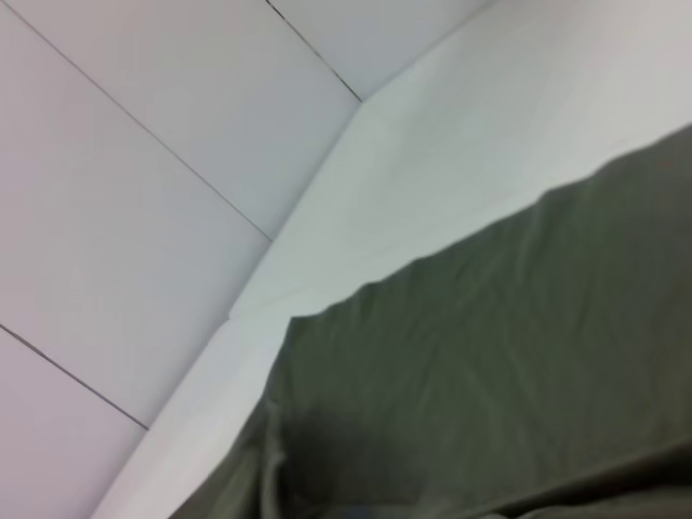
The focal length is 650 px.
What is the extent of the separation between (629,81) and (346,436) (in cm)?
38.7

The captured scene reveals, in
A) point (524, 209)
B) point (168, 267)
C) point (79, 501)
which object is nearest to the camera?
point (524, 209)

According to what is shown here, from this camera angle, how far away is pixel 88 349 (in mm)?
982

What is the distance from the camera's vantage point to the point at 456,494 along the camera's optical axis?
0.383 meters

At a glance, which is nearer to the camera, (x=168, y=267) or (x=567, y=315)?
(x=567, y=315)

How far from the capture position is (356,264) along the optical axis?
30.85 inches

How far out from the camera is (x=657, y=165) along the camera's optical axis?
45.5 centimetres

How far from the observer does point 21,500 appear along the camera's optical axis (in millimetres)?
886

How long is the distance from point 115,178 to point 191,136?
16.3 cm

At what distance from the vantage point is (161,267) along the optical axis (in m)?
1.076

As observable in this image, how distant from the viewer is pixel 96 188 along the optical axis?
1.040 meters

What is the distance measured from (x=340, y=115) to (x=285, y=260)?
452mm

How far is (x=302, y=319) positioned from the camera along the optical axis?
78.6 centimetres

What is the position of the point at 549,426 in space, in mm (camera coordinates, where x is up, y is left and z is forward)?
(-89, -108, 361)

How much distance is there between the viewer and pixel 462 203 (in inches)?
26.14

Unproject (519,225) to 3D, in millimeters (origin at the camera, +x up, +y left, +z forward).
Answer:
(31, -139, 544)

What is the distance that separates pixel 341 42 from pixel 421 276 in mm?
820

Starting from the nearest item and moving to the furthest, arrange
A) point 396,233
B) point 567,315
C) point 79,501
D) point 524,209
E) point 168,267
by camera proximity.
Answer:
1. point 567,315
2. point 524,209
3. point 396,233
4. point 79,501
5. point 168,267

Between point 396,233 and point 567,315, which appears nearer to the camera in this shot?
point 567,315

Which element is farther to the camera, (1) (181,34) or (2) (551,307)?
(1) (181,34)

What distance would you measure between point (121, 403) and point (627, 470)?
842 mm

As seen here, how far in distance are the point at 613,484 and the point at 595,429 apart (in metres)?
0.035

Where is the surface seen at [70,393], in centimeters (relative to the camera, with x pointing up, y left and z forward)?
(-18.8, 40.6, 95.5)
